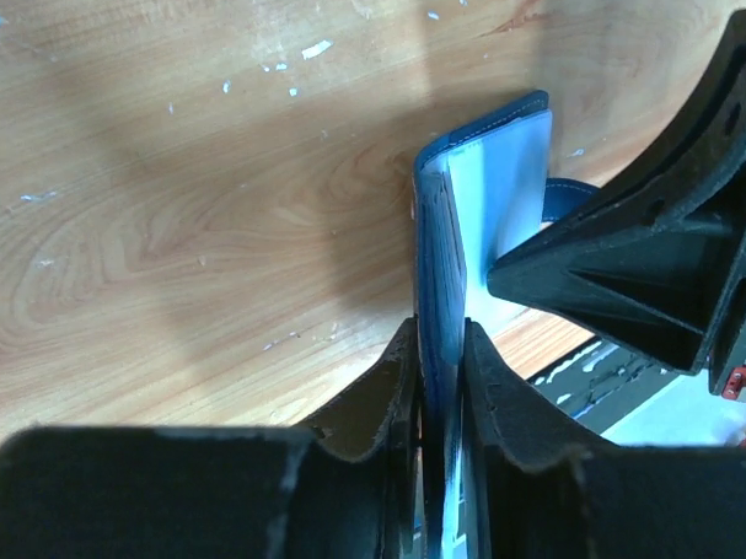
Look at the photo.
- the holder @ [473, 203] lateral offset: 1.0 cm to the right
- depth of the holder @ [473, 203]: 18.6 cm
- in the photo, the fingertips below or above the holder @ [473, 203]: below
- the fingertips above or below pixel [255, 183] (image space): below
